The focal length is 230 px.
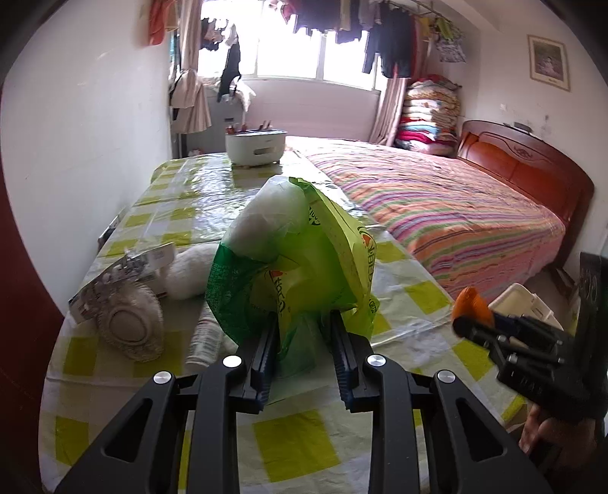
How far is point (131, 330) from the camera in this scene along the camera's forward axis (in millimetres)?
172

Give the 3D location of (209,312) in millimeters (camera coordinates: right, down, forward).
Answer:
(-90, 52, 207)

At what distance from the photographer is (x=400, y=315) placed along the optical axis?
260 millimetres

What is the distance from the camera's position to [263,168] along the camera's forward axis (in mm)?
728

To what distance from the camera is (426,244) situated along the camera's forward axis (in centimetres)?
43.4

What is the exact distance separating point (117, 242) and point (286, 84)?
266.6 cm

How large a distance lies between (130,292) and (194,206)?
1.108 ft

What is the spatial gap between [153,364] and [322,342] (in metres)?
0.183

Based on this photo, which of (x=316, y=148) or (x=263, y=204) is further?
(x=316, y=148)

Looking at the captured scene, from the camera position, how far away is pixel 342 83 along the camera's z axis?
7.559 feet

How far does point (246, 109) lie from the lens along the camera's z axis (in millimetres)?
1748

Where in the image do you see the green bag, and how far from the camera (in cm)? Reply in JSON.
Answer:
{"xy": [293, 262], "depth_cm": 10.5}

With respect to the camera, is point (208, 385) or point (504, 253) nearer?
point (208, 385)

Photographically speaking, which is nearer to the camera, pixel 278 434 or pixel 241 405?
pixel 241 405

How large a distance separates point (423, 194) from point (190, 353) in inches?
28.06

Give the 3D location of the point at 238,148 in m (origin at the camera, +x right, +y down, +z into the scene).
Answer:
(-0.214, -0.358, 0.682)

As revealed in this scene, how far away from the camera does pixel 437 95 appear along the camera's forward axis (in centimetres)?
184.1

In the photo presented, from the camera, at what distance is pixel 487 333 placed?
0.135 metres
